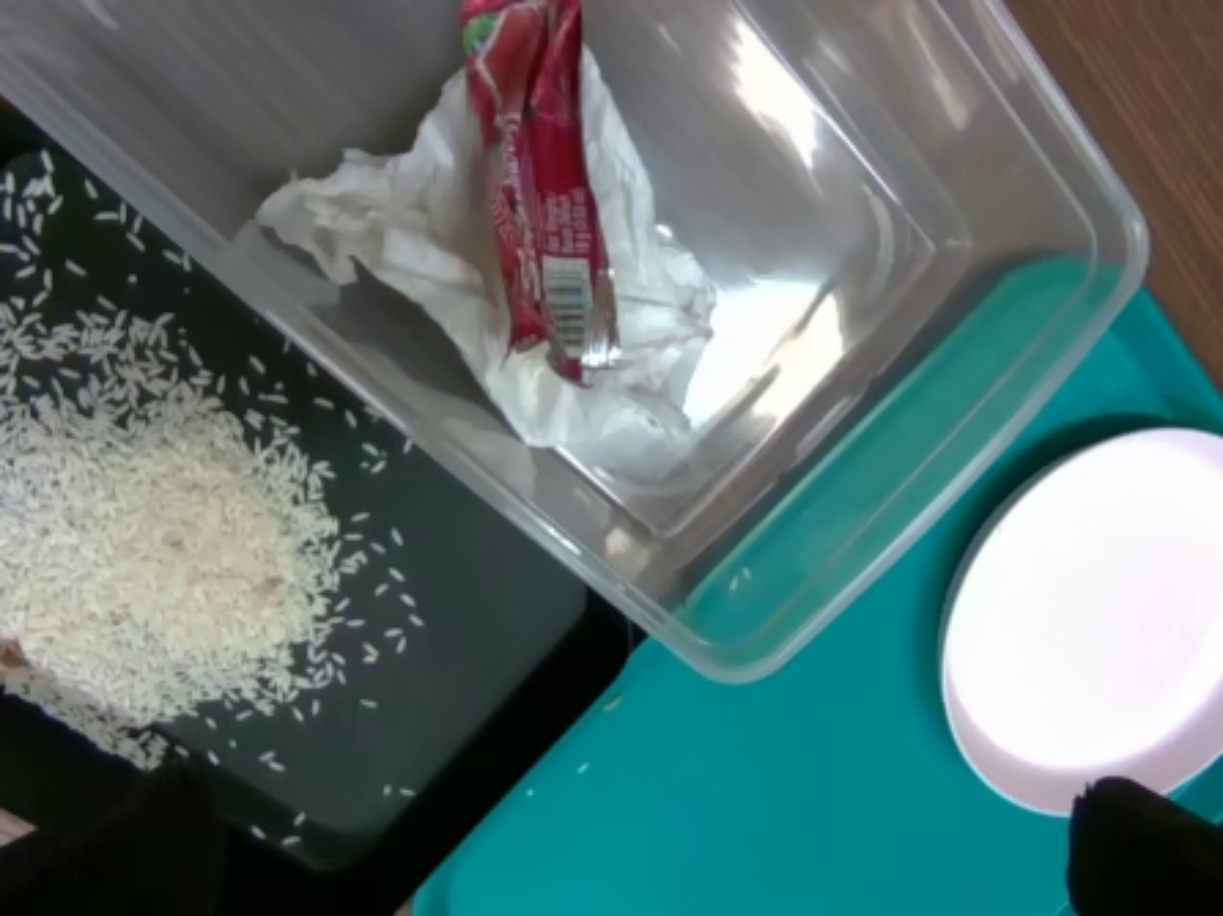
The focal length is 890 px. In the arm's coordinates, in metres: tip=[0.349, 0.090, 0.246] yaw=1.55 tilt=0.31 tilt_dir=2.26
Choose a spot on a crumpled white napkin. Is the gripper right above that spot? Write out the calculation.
Crumpled white napkin: at (489, 289)
Spot straight below the gripper: (496, 429)
Offset right in the picture: about -0.003 m
Offset up in the picture: about 0.048 m
Picture right, in the arm's axes = (cos(yaw), sin(yaw)) = (cos(1.55), sin(1.55)) = (0.021, 1.000)
Picture up, in the arm's axes = (-sin(yaw), cos(yaw)) = (-1.000, 0.021)
Move = offset right * picture right + offset up * picture up = -0.003 * (0.021, 1.000) + 0.048 * (-1.000, 0.021) = (-0.048, -0.002) m
Target = tip + move = (0.349, 0.090) + (-0.048, -0.002) = (0.301, 0.088) m
Length of the move = sqrt((-0.048)^2 + (-0.002)^2) = 0.048 m
Lined up (within 0.02 m)? 0.048 >= 0.02, so no
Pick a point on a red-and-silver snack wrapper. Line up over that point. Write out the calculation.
Red-and-silver snack wrapper: at (533, 190)
Spot straight below the gripper: (496, 429)
Offset right in the picture: about 0.011 m
Offset up in the picture: about 0.077 m
Picture right, in the arm's axes = (cos(yaw), sin(yaw)) = (cos(1.55), sin(1.55)) = (0.021, 1.000)
Picture up, in the arm's axes = (-sin(yaw), cos(yaw)) = (-1.000, 0.021)
Move = offset right * picture right + offset up * picture up = 0.011 * (0.021, 1.000) + 0.077 * (-1.000, 0.021) = (-0.077, 0.013) m
Target = tip + move = (0.349, 0.090) + (-0.077, 0.013) = (0.272, 0.103) m
Length of the move = sqrt((-0.077)^2 + 0.013^2) = 0.078 m
Lined up before moving (within 0.02 m)? 0.078 >= 0.02, so no
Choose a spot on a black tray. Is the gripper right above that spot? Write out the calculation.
Black tray: at (467, 755)
Spot straight below the gripper: (496, 429)
Offset right in the picture: about -0.015 m
Offset up in the picture: about -0.139 m
Picture right, in the arm's axes = (cos(yaw), sin(yaw)) = (cos(1.55), sin(1.55)) = (0.021, 1.000)
Picture up, in the arm's axes = (-sin(yaw), cos(yaw)) = (-1.000, 0.021)
Move = offset right * picture right + offset up * picture up = -0.015 * (0.021, 1.000) + (-0.139) * (-1.000, 0.021) = (0.139, -0.018) m
Target = tip + move = (0.349, 0.090) + (0.139, -0.018) = (0.488, 0.072) m
Length of the move = sqrt(0.139^2 + (-0.018)^2) = 0.140 m
Lined up (within 0.02 m)? 0.140 >= 0.02, so no
